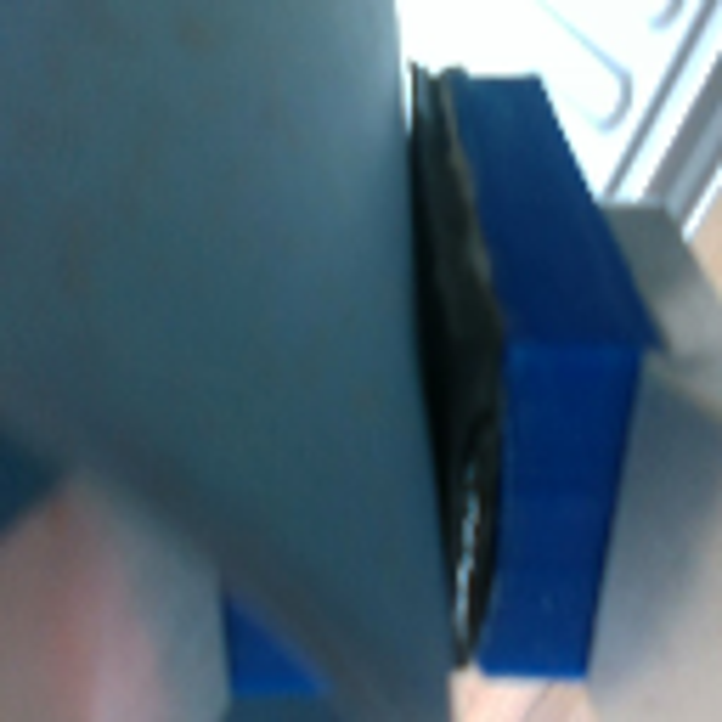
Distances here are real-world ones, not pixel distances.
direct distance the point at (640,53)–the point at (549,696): 30 cm.
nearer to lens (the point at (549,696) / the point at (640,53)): The point at (640,53).
